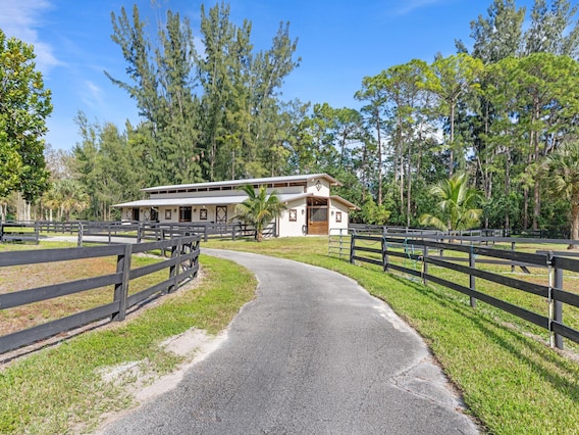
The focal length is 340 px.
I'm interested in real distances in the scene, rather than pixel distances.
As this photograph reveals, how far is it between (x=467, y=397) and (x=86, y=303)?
6860 mm

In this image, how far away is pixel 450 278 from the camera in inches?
400

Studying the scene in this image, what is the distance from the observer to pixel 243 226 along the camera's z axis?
82.8 ft

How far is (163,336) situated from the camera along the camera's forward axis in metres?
4.57

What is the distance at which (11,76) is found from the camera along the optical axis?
65.2 feet

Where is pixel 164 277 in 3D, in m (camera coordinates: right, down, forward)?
(-3.65, 1.74, 10.01)

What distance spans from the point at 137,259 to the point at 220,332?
9266 millimetres

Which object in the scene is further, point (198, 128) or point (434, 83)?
point (198, 128)

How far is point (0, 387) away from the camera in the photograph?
2974 millimetres

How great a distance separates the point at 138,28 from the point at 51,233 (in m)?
30.4

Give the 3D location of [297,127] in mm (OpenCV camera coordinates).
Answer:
(1064, -12765, 48601)

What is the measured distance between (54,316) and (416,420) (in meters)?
6.11

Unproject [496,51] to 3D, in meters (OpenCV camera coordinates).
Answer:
(24.22, -19.35, 40.28)

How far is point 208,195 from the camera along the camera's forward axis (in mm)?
34730

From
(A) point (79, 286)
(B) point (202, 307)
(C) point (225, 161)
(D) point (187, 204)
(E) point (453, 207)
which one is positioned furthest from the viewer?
(C) point (225, 161)

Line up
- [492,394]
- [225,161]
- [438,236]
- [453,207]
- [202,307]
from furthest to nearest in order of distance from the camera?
[225,161]
[453,207]
[438,236]
[202,307]
[492,394]

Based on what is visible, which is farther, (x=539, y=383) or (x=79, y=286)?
(x=79, y=286)

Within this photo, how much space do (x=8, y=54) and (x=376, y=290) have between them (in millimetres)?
24087

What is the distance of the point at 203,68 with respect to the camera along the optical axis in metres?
46.7

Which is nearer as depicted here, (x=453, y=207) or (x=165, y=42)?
(x=453, y=207)

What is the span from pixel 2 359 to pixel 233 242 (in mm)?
18541

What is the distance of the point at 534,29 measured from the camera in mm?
39552

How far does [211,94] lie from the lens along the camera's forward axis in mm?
45716
